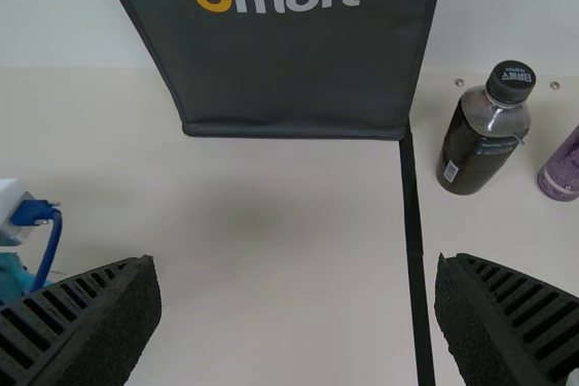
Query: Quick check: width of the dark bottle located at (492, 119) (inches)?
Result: Looks like 2.9 inches.
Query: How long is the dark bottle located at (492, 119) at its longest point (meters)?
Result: Around 0.164 meters, longest side.
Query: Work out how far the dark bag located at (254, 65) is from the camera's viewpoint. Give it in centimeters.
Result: About 44.6 centimeters from the camera.
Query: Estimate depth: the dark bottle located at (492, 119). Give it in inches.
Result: About 15.5 inches.
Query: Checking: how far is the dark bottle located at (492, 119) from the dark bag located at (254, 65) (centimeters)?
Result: Looks like 25.9 centimeters.
